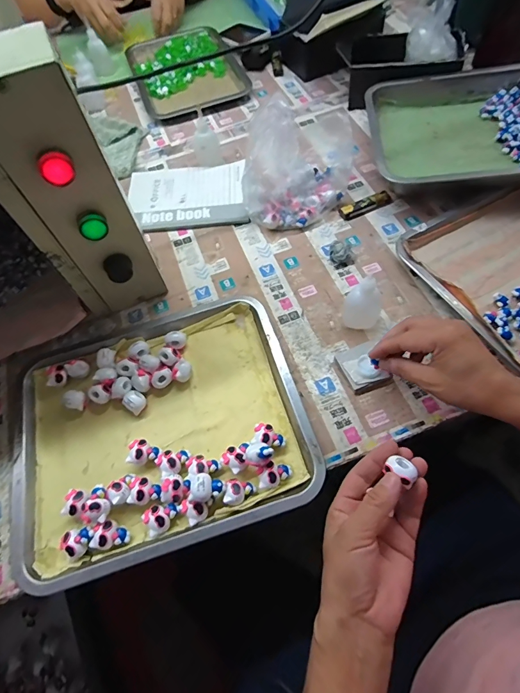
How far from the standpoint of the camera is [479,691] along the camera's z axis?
11.71 inches

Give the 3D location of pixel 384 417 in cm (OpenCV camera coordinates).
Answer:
(13.5, 7.7, 40.5)

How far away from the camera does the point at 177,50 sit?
76.6cm

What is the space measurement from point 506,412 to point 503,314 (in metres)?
0.169

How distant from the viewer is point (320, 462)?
1.211 feet

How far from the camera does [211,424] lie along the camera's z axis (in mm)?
414

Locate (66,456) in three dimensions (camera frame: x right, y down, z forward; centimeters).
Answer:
(-21.2, 12.1, 40.9)

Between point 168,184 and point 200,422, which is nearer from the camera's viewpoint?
point 200,422

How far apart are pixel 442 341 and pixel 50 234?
39.7 cm

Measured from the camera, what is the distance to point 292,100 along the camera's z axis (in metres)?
0.714

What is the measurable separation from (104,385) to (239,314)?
0.596 ft

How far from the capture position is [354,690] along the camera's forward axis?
0.257 m

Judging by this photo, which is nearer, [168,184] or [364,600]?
[364,600]

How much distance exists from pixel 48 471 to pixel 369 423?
348 mm

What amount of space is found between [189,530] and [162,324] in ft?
0.800

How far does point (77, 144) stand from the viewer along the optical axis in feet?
1.062

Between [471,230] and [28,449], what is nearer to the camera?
[28,449]

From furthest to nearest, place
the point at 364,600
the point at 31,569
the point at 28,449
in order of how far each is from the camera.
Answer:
the point at 28,449, the point at 31,569, the point at 364,600

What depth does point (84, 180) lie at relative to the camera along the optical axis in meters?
0.351

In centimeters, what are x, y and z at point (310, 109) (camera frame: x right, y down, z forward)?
(9.4, -44.0, 69.3)

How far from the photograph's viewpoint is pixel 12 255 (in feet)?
1.780

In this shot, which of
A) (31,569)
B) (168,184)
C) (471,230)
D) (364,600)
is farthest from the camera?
(168,184)

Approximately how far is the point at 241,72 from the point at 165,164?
26.4 cm
